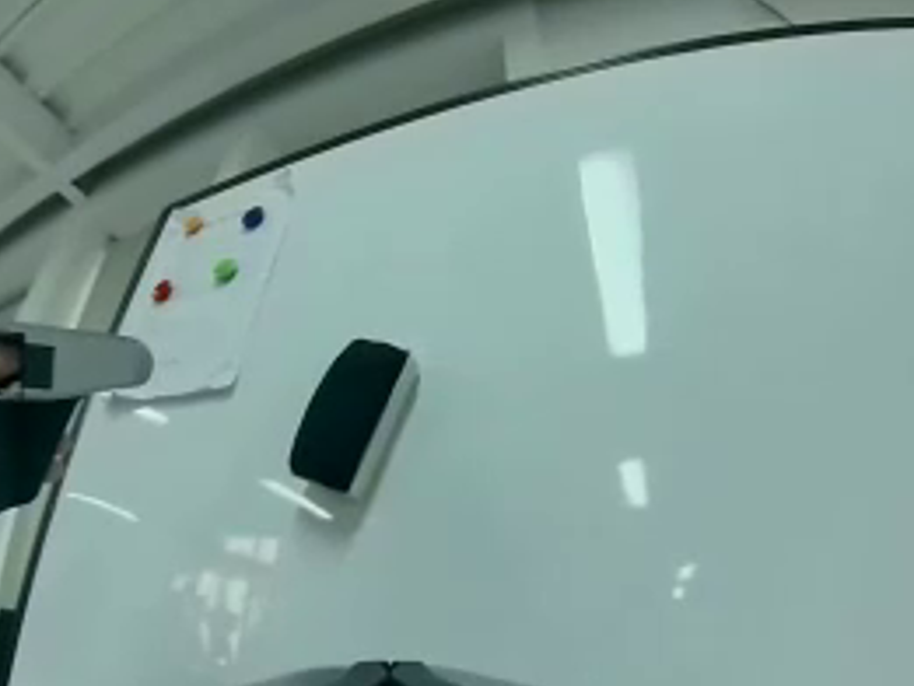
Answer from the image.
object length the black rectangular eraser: 109 millimetres.
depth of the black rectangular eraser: 350 millimetres.
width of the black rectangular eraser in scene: 64 millimetres.
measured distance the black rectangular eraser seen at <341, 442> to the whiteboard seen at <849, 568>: 304 millimetres.
